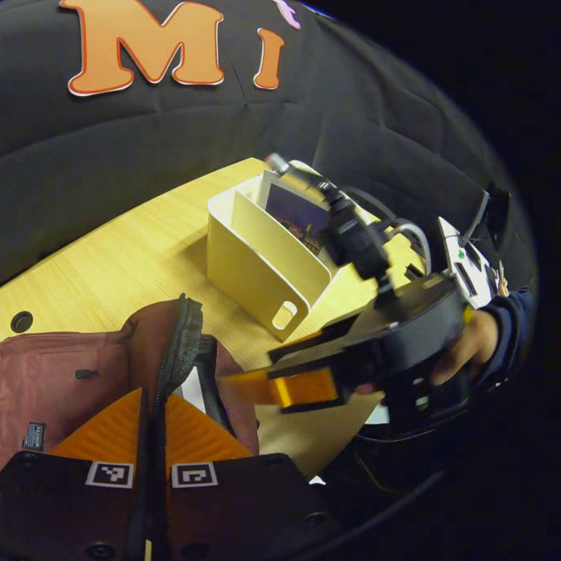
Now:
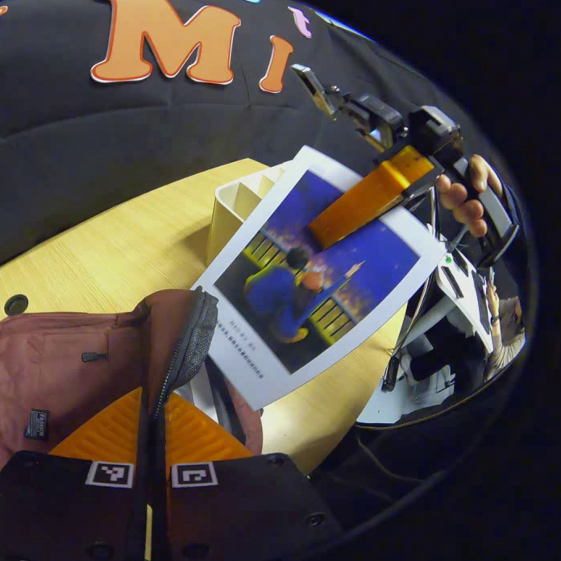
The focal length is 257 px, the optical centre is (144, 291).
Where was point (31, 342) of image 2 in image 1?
[30, 361]
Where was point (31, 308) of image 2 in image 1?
[34, 324]
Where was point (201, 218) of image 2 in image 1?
[202, 226]
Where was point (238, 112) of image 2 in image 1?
[235, 112]
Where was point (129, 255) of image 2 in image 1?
[129, 268]
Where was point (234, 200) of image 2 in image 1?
[231, 209]
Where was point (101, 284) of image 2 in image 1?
[102, 298]
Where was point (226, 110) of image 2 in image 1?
[222, 111]
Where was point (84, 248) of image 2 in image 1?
[85, 262]
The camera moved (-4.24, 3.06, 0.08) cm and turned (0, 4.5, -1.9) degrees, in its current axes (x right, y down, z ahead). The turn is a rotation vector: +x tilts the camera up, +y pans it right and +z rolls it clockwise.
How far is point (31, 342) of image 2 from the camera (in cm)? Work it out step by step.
Match in image 1: (30, 361)
Lens distortion: too large to triangulate
Depth by eye ≈ 33.7 cm
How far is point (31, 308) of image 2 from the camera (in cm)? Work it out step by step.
Match in image 1: (34, 324)
Lens distortion: too large to triangulate
Depth by eye ≈ 48.9 cm
